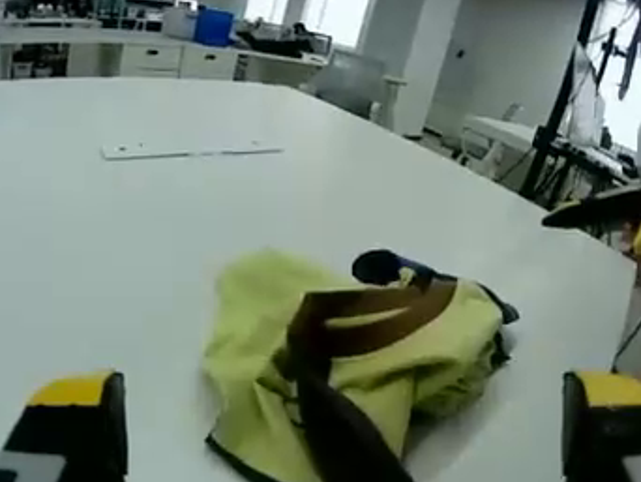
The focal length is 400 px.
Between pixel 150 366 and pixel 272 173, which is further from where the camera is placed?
pixel 272 173

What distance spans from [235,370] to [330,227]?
0.244 meters

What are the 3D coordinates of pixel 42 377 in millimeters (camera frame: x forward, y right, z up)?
(183, -166, -85)

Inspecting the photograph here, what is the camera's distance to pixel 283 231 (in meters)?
0.411

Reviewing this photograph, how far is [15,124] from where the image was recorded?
0.485 m

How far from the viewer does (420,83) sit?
4257 mm

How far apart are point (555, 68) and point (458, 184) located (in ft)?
14.801

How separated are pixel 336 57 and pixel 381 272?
9.945ft

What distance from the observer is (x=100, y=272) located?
0.915 feet

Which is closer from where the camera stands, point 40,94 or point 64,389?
point 64,389

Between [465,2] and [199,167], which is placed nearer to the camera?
[199,167]

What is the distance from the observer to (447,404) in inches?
9.30

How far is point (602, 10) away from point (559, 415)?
5178 mm

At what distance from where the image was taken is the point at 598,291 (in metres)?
0.451

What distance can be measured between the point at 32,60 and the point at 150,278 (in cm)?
489.1

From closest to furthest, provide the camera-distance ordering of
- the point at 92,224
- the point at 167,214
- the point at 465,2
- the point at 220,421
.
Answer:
the point at 220,421 → the point at 92,224 → the point at 167,214 → the point at 465,2

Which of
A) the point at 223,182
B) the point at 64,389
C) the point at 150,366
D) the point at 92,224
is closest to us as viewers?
the point at 64,389

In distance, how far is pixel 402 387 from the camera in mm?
209

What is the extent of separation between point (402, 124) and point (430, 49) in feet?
3.188

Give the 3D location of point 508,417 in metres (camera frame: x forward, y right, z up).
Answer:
(0.242, 0.133, -0.130)

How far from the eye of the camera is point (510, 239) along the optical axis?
1.780 feet

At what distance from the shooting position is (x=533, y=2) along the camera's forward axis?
381.8cm

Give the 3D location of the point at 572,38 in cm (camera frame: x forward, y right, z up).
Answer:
(360.1, 305.1, 240.5)
